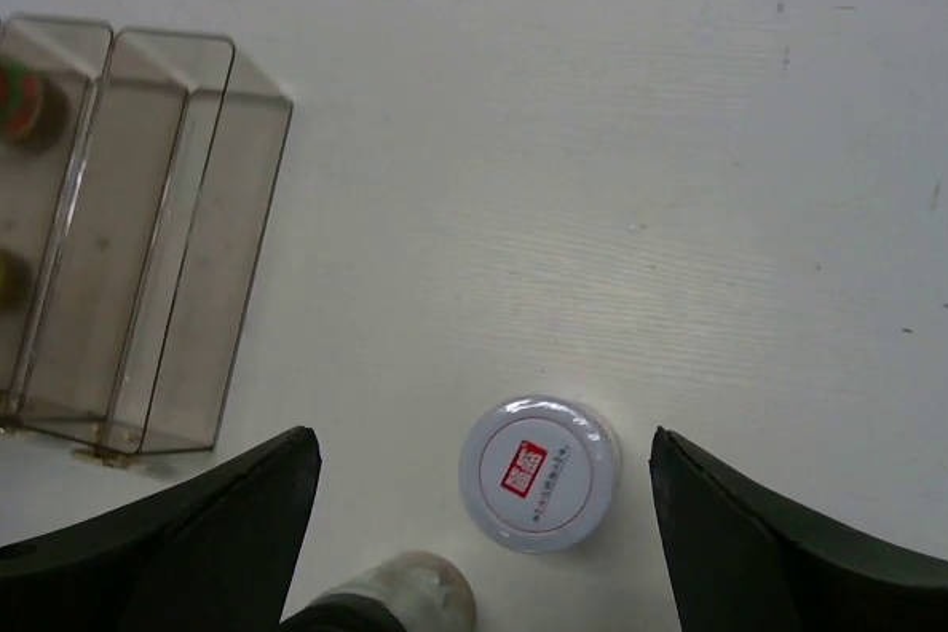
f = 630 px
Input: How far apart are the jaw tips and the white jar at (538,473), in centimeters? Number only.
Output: 9.6
